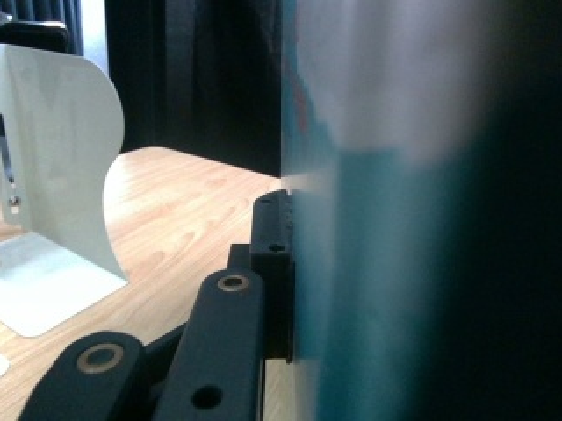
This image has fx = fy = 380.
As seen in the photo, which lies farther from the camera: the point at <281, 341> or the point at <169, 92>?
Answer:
The point at <169, 92>.
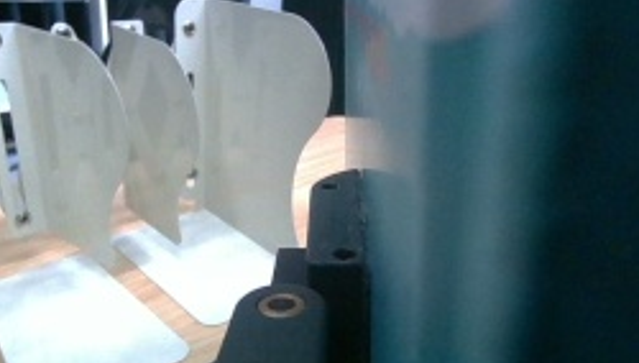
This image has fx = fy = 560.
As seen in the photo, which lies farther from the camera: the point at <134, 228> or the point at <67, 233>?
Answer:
The point at <134, 228>.
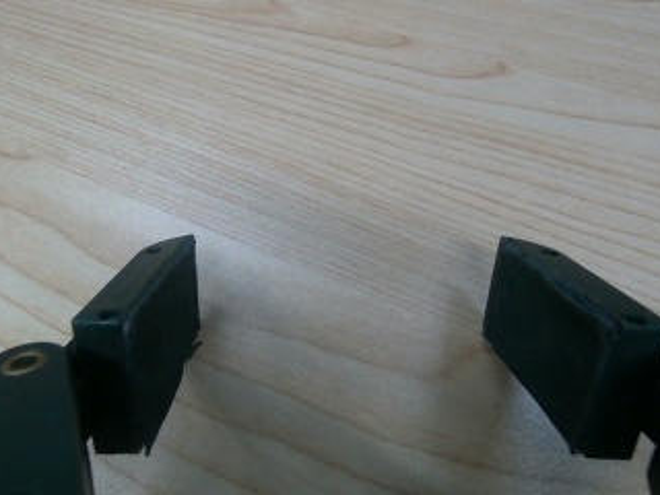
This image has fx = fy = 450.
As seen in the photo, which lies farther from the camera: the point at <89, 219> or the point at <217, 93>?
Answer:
The point at <217, 93>.
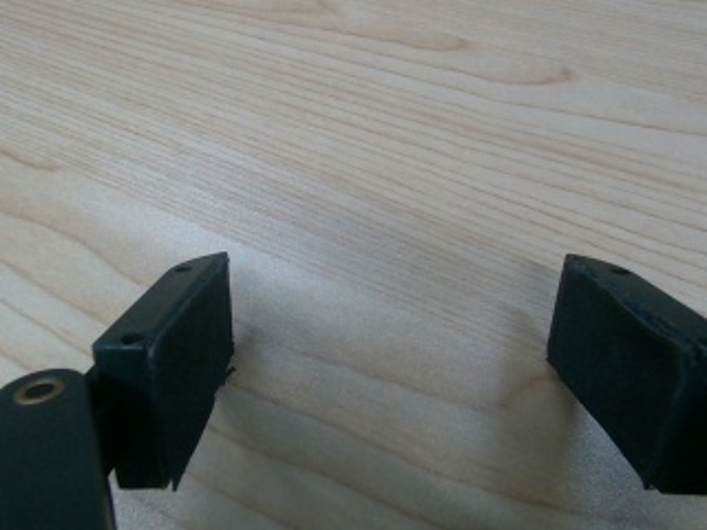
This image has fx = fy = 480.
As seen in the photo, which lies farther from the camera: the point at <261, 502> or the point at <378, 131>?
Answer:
The point at <378, 131>.
